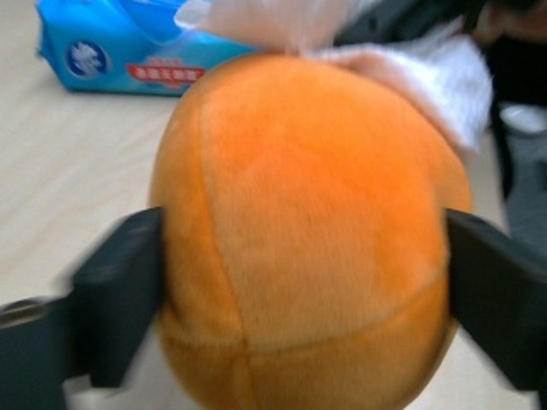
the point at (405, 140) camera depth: 10.1cm
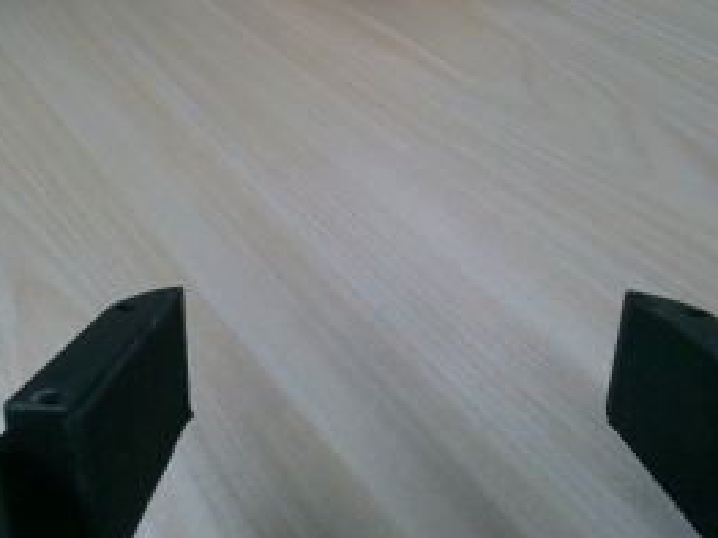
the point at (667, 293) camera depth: 15.6cm
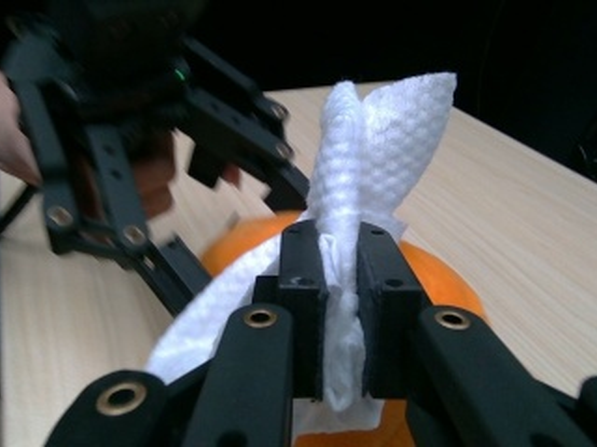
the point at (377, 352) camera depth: 7.4cm
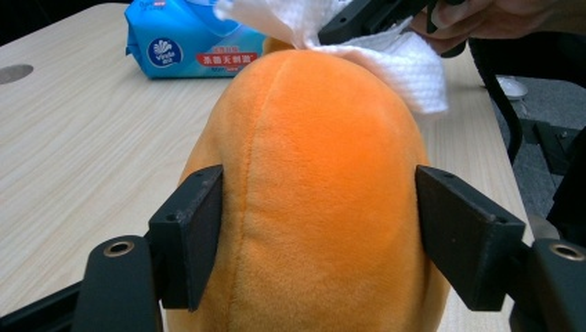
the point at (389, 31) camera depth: 13.9cm
